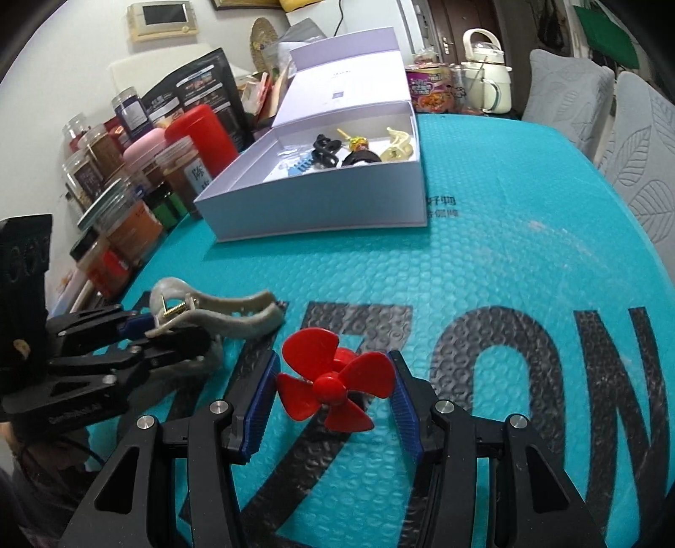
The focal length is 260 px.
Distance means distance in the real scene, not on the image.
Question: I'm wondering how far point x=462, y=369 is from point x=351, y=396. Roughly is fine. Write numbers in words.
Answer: Sixty-one millimetres

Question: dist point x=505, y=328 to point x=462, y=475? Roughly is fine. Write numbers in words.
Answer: One hundred nine millimetres

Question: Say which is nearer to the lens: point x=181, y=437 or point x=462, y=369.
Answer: Point x=181, y=437

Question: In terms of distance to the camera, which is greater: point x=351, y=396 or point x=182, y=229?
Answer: Point x=182, y=229

